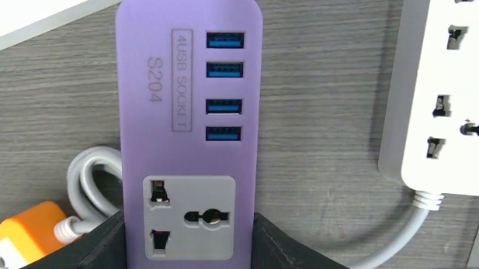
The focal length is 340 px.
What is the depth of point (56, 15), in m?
0.19
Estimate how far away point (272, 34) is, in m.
0.19
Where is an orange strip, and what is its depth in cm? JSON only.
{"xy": [9, 248], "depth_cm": 18.5}
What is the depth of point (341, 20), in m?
0.18
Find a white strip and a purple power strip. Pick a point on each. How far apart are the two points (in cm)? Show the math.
White strip: at (459, 89), depth ≈ 15.4 cm
Purple power strip: at (188, 143), depth ≈ 11.4 cm
Offset in the image plane ≈ 12.8 cm
Depth offset = 15.4 - 11.4 = 4.0 cm
Total distance = sqrt(offset in the image plane^2 + depth offset^2) = sqrt(12.8^2 + 4.0^2) = 13.4 cm
